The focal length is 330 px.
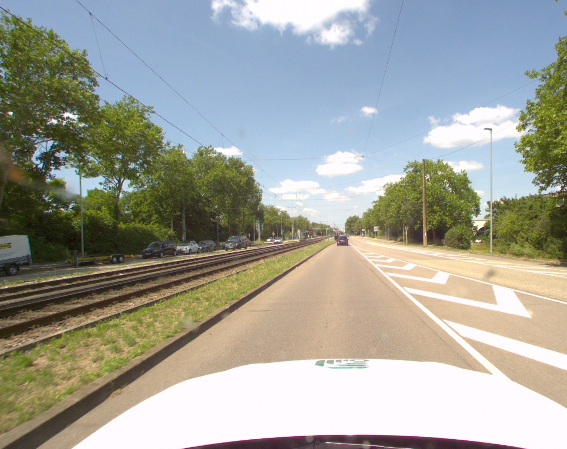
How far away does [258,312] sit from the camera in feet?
22.6

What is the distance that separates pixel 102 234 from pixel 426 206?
1633 inches

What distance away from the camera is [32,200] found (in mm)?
27485

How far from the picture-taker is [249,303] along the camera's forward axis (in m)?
7.83

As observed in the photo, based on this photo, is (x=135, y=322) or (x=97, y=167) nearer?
(x=135, y=322)

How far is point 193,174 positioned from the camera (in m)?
57.3

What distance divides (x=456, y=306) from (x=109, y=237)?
35266mm

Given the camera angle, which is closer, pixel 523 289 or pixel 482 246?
pixel 523 289

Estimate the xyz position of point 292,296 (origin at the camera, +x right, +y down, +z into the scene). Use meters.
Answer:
(0.30, 1.84, 8.52)

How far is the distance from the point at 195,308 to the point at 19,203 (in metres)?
25.2

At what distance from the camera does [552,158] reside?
1376 centimetres

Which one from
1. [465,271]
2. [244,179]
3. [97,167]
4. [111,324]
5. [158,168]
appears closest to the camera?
[111,324]

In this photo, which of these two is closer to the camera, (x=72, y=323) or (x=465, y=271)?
(x=72, y=323)

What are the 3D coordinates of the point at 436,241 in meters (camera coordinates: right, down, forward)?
(25.79, 2.84, 51.93)

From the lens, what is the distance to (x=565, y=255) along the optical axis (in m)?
16.1

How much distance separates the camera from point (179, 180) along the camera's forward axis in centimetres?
4706

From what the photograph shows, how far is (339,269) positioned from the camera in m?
15.2

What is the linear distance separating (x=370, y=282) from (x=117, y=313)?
713 centimetres

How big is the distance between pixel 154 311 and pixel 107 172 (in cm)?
3570

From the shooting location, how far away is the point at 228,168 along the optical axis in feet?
207

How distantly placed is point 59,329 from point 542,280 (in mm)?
12975

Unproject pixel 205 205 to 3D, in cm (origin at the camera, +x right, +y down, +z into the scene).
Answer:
(-1177, -285, 5505)

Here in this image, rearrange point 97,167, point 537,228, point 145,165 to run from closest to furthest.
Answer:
point 537,228 → point 97,167 → point 145,165
